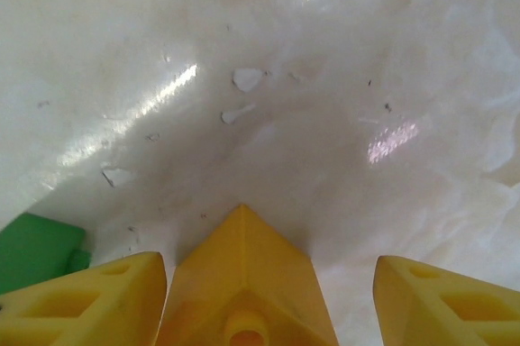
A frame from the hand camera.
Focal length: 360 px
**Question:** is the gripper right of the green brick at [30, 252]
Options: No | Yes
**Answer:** Yes

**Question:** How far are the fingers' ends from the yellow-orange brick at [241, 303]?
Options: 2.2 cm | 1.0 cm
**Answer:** 2.2 cm

